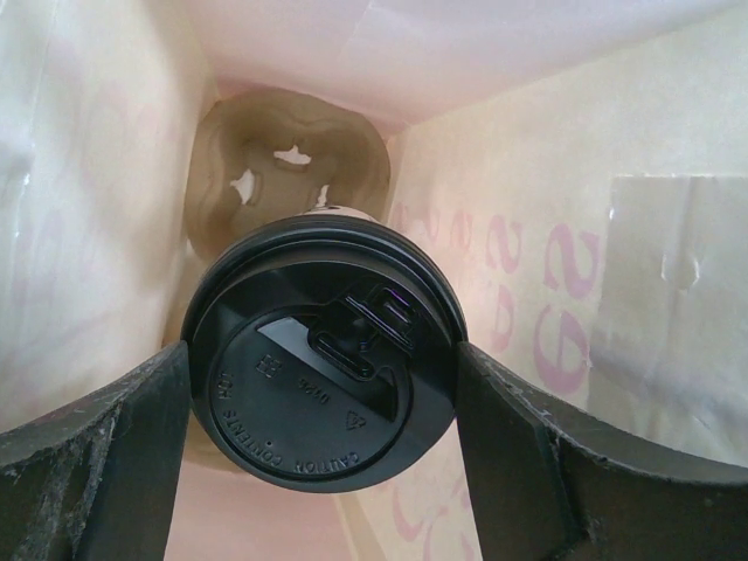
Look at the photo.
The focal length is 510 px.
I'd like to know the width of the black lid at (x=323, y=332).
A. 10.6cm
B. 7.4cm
B
